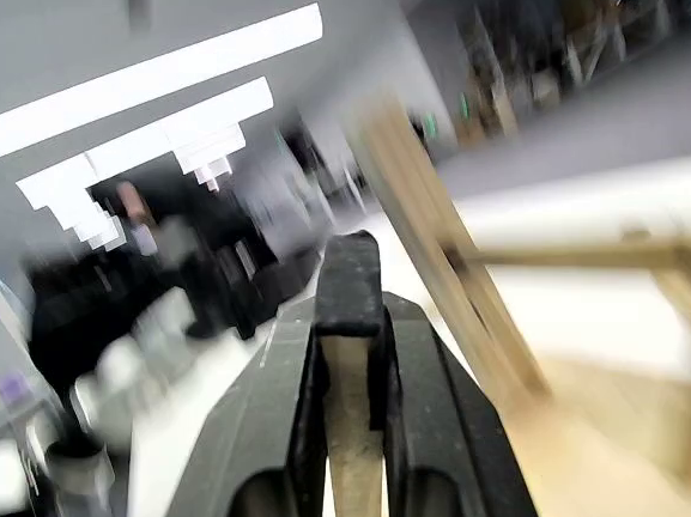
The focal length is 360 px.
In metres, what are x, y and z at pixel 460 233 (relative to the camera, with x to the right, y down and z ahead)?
(0.067, -0.014, 0.215)

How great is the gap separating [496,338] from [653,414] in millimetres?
86

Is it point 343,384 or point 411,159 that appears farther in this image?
point 411,159

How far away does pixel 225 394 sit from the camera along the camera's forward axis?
0.062 metres

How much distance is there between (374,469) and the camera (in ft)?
0.266

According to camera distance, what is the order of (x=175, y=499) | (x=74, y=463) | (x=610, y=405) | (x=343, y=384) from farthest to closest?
(x=74, y=463), (x=610, y=405), (x=343, y=384), (x=175, y=499)

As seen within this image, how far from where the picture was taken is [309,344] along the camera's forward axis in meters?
0.069

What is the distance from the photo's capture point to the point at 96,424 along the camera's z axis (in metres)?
0.330

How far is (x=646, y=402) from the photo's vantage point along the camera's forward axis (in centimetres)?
19.7

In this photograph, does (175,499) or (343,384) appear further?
(343,384)

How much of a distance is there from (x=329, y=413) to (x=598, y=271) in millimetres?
125

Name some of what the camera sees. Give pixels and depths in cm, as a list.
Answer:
- stick (355, 457): 8.0 cm

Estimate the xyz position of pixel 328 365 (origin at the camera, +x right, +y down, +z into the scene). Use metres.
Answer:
(-0.003, 0.021, 0.069)

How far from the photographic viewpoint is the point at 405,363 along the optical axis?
6.5 centimetres

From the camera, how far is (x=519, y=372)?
23.2 centimetres

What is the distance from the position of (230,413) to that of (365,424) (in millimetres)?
29

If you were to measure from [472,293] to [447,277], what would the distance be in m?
0.019

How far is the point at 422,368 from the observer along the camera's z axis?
6.5cm
